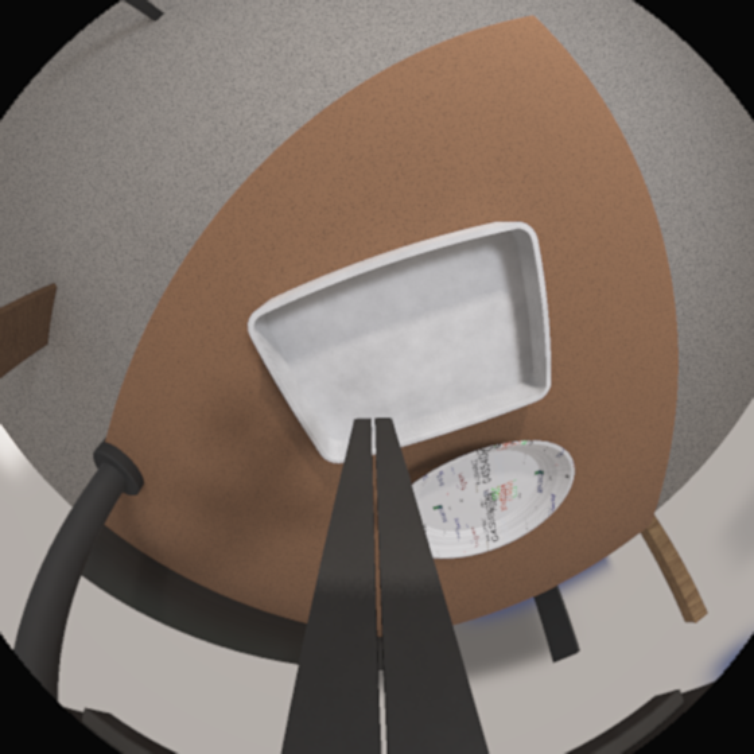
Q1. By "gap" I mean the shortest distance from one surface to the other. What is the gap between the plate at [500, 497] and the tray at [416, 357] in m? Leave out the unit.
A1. 0.031

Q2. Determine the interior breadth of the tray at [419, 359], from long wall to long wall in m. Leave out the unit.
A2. 0.127

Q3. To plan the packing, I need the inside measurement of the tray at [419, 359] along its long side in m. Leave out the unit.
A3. 0.183

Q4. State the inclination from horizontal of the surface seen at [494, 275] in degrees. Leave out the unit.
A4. 0

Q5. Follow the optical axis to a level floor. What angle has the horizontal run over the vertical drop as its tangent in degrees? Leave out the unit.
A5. 29

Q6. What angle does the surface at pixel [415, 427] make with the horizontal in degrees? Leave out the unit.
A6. 89

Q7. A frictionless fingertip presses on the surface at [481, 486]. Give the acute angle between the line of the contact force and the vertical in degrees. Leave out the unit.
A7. 0

